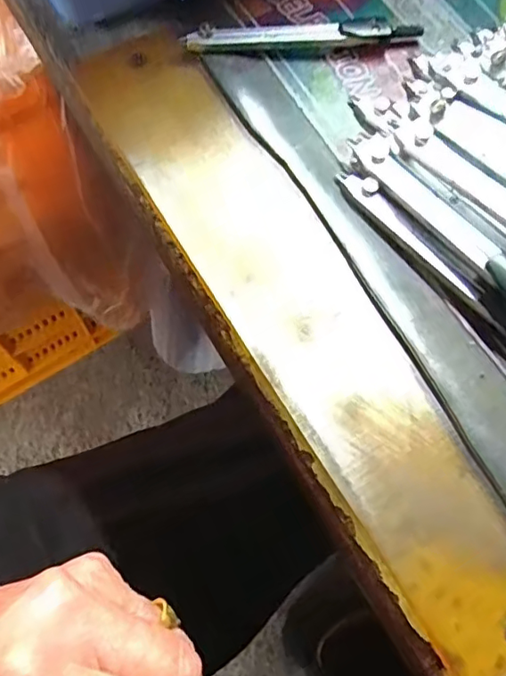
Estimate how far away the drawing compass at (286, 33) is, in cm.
25.3
